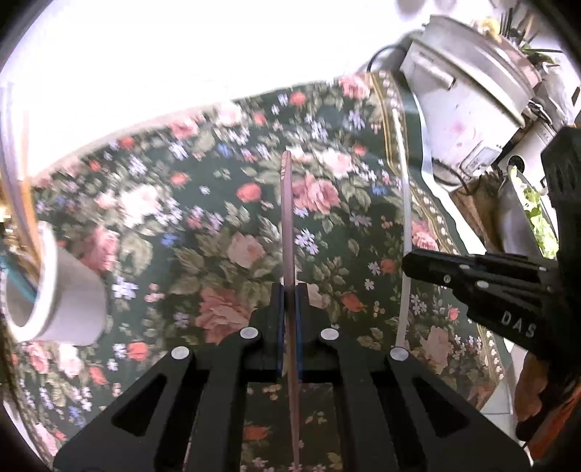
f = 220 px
Query: please estimate depth for the spot at <250, 241>
I need it in cm. Digits only.
Result: 21.8
Query: please estimate depth for the spot at <374, 85>
I need it in cm. Digits only.
Result: 26.4
Query: please estimate depth for the spot at <151, 152>
I need it in cm. Digits only.
Result: 24.7
Query: please estimate depth for the spot at <144, 323>
I need it in cm. Digits only.
Result: 15.9
Query: please estimate depth for the spot at <135, 228>
I need it in cm. Digits only.
Result: 19.9
